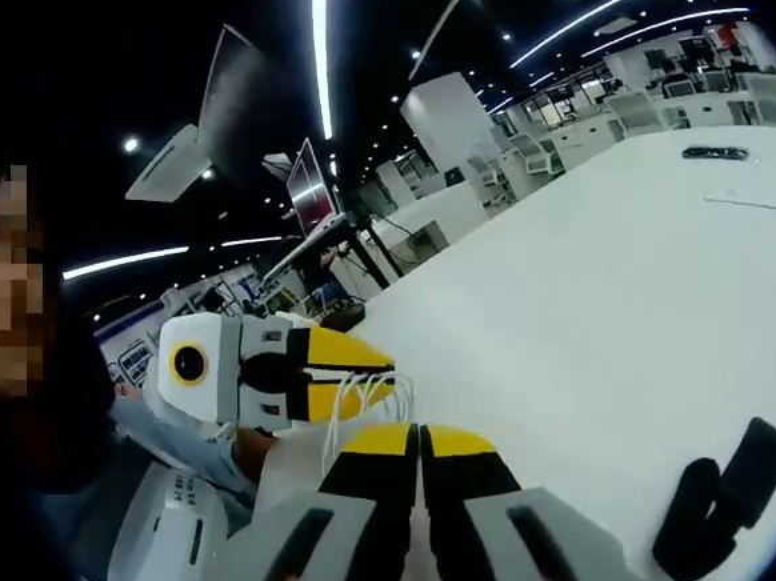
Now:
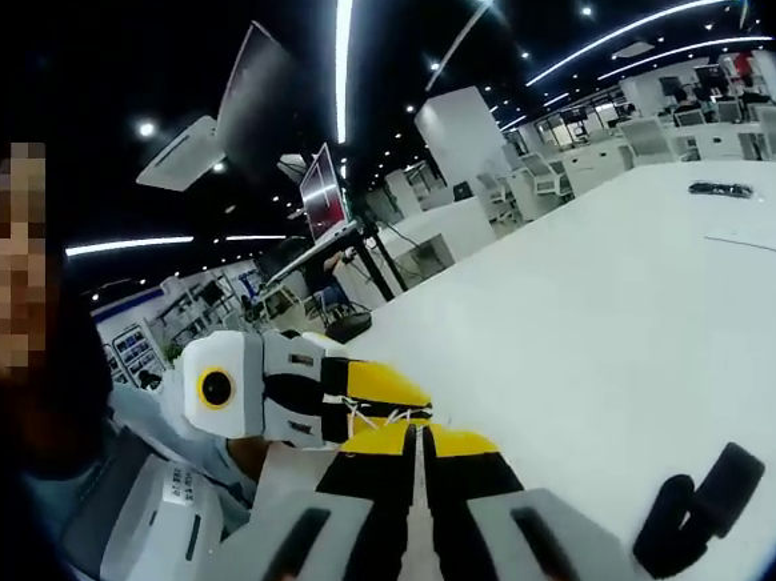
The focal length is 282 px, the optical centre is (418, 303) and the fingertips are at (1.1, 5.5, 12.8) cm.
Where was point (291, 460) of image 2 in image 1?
[287, 459]
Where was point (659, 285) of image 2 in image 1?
[658, 251]
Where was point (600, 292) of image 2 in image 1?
[597, 262]
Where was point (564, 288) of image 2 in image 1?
[558, 260]
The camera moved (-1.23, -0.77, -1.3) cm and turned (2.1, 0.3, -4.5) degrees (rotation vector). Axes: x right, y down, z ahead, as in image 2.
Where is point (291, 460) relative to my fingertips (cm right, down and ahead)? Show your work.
Same point in image 1: (287, 459)
Lens distortion: too large to triangulate
Depth by eye ≈ 23.7 cm
Right of the camera ≈ -13.2 cm
Down from the camera ≈ 16.2 cm
Offset = (right, down, depth) − fingertips = (-13.2, 16.2, 23.7) − (1.1, 5.5, 12.8) = (-14.3, 10.7, 10.9) cm
Between the fingers? no
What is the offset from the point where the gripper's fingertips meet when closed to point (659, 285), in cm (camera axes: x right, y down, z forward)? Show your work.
Same point in image 1: (658, 251)
Lens distortion: too large to triangulate
Depth by eye ≈ 20.5 cm
Right of the camera ≈ 24.1 cm
Down from the camera ≈ -1.8 cm
Offset = (right, down, depth) − fingertips = (24.1, -1.8, 20.5) − (1.1, 5.5, 12.8) = (23.0, -7.3, 7.7) cm
Between the fingers? no
